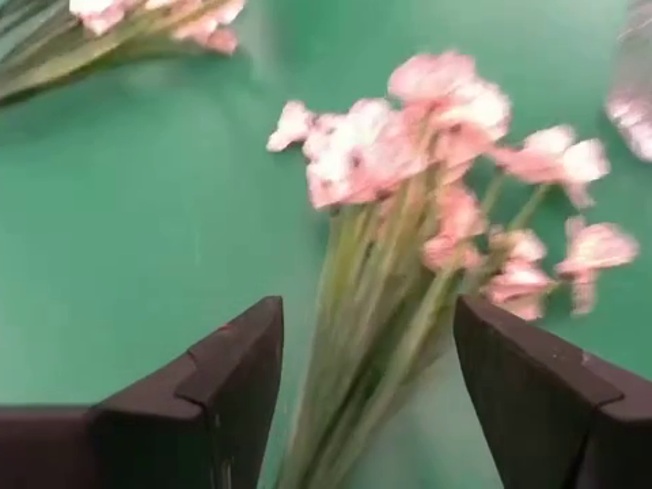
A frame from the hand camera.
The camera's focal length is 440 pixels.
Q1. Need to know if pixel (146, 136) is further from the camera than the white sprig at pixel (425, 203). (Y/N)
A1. Y

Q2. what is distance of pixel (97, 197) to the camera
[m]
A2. 0.199 metres

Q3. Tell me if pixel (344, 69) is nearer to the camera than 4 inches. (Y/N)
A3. N

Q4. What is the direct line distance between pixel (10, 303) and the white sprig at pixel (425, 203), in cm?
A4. 16.9 centimetres

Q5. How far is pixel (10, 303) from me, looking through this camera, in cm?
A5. 17.6 centimetres

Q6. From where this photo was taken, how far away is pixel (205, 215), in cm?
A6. 19.4 centimetres

